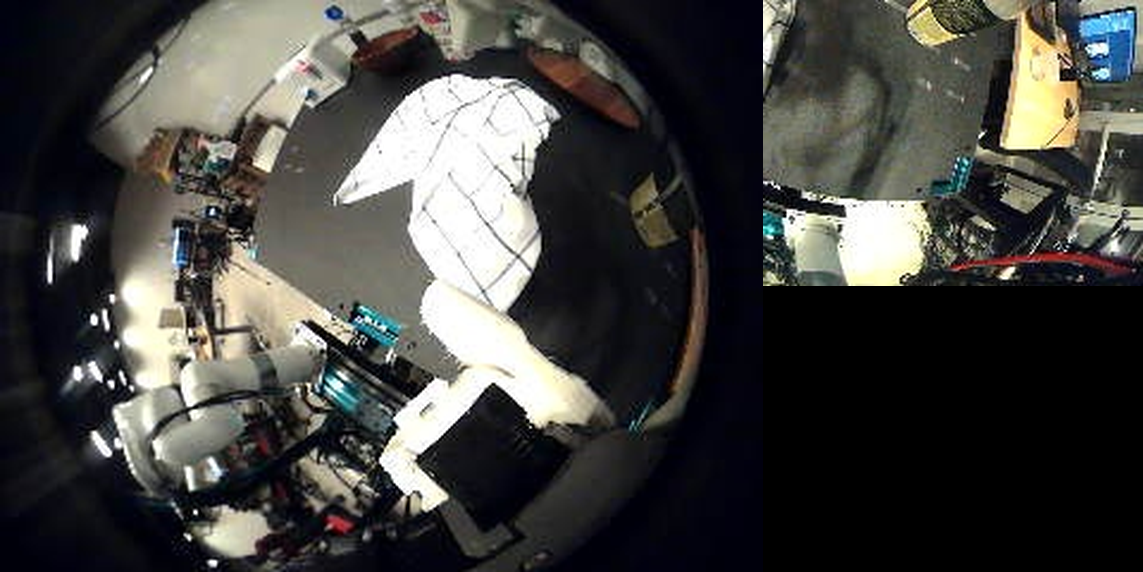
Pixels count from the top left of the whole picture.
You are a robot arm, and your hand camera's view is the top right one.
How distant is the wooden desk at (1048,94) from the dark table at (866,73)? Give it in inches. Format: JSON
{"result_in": 28.0}
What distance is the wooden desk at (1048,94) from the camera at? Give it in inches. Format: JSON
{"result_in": 25.1}
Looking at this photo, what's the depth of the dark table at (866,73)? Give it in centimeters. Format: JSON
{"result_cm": 18.6}
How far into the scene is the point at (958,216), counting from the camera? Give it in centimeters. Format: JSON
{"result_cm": 142.8}
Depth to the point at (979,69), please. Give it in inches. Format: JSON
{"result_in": 12.4}
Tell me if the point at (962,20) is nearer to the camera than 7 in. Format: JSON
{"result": true}
